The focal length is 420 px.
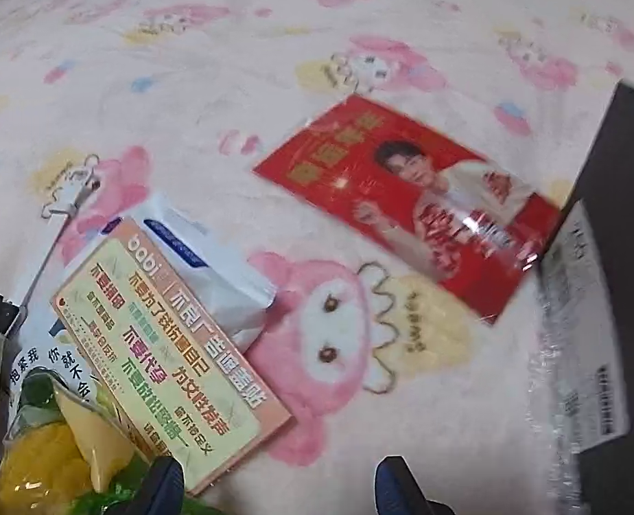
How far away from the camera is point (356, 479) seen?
0.423 ft

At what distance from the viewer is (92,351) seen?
151 millimetres

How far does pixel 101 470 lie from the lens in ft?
0.361

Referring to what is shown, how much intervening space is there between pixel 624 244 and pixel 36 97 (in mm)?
411

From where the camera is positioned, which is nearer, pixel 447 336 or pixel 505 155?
pixel 447 336

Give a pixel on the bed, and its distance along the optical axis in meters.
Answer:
[284, 9], 0.336 meters

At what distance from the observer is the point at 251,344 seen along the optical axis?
0.521 feet

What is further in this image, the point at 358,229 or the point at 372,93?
the point at 372,93

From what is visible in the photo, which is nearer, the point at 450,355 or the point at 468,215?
the point at 450,355

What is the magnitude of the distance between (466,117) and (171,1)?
0.331 meters

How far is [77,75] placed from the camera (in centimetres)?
30.0

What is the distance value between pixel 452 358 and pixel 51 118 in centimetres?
31.8

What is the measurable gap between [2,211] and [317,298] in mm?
219

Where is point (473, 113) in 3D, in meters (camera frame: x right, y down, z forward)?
(0.096, -0.093, 0.240)

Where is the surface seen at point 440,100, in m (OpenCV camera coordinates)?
(0.077, -0.101, 0.247)

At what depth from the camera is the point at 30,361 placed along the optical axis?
155 mm

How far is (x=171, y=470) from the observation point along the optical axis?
0.095m

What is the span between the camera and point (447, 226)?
0.618ft
